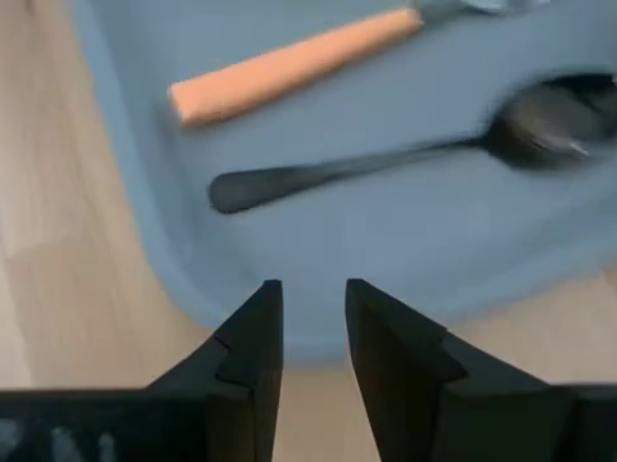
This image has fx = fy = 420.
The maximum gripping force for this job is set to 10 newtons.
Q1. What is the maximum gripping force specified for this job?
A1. The maximum gripping force is 10 newtons.

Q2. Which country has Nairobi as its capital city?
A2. Kenya

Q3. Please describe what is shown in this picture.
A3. The picture shows a blue-grey tray on a light wooden surface, holding a dark spoon and a utensil with an orange handle, with a pair of black gripper fingers in the foreground.

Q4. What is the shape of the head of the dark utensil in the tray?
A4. The head of the dark utensil is rounded, resembling an oval.

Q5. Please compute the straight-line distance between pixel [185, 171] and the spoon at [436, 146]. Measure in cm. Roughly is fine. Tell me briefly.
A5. Around 11 cm, point to point.

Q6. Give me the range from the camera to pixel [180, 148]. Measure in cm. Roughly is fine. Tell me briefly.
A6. Roughly 18 cm from the viewpoint.

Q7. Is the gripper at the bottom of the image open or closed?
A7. The gripper is open, with a visible gap between its two fingers.

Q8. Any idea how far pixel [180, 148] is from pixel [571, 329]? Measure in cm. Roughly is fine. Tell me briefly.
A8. Close to 18 cm.

